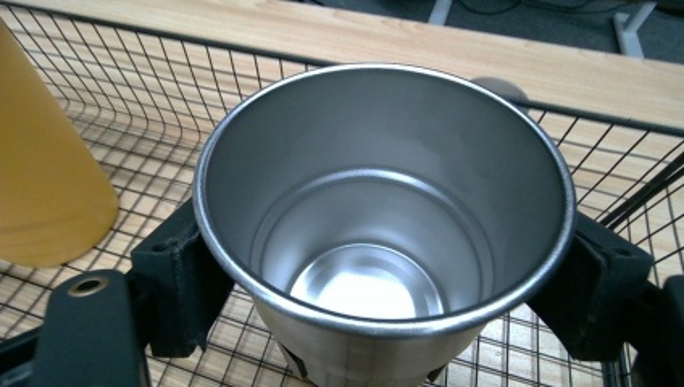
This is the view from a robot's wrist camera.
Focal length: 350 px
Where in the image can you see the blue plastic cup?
No blue plastic cup in view, so I can't say.

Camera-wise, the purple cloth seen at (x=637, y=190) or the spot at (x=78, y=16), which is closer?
I don't see any purple cloth in this image.

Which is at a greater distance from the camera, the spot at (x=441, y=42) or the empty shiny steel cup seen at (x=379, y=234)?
The spot at (x=441, y=42).

